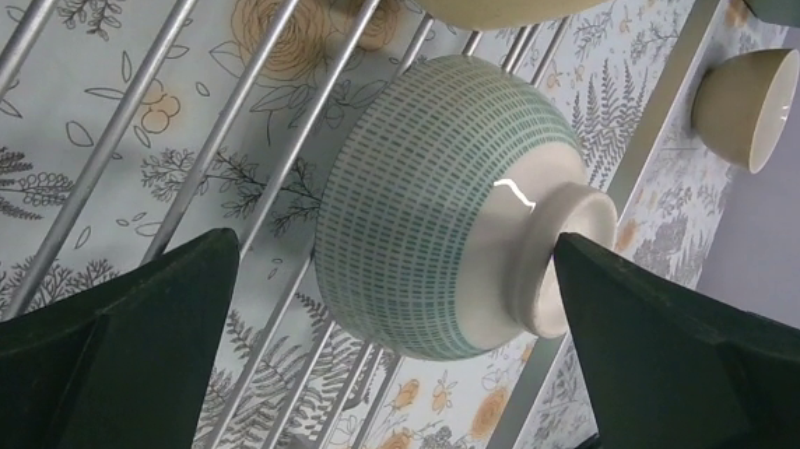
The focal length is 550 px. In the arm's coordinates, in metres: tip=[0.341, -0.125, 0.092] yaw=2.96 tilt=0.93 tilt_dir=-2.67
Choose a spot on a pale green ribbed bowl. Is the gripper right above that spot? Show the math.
Pale green ribbed bowl: pixel (421, 160)
Where the gripper would land: (395, 241)
Offset right in the image: about 0.007 m
Offset up in the image: about 0.024 m
Image right, in the arm's axes = (cos(yaw), sin(yaw)) = (cos(2.96), sin(2.96)) = (-0.984, 0.181)
Image up, in the arm's axes = (-sin(yaw), cos(yaw)) = (-0.181, -0.984)
Move = offset right * image right + offset up * image up = 0.007 * (-0.984, 0.181) + 0.024 * (-0.181, -0.984) = (-0.011, -0.022) m
New position = tip + move = (0.341, -0.125) + (-0.011, -0.022) = (0.330, -0.147) m
Distance to move = sqrt((-0.011)^2 + (-0.022)^2) = 0.025 m
Lined up (within 0.02 m)? 0.025 >= 0.02, so no
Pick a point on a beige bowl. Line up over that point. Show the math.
Beige bowl: pixel (744, 97)
Where the gripper would land: (395, 241)
Offset right in the image: about 0.441 m
Offset up in the image: about -0.033 m, ignoring height (the point only appears above the landing spot because of the viewpoint)
Image right, in the arm's axes = (cos(yaw), sin(yaw)) = (cos(2.96), sin(2.96)) = (-0.984, 0.181)
Image up, in the arm's axes = (-sin(yaw), cos(yaw)) = (-0.181, -0.984)
Move = offset right * image right + offset up * image up = 0.441 * (-0.984, 0.181) + (-0.033) * (-0.181, -0.984) = (-0.428, 0.112) m
New position = tip + move = (0.341, -0.125) + (-0.428, 0.112) = (-0.087, -0.013) m
Distance to move = sqrt((-0.428)^2 + 0.112^2) = 0.442 m
Lined up to begin with (within 0.02 m)? 0.442 >= 0.02, so no
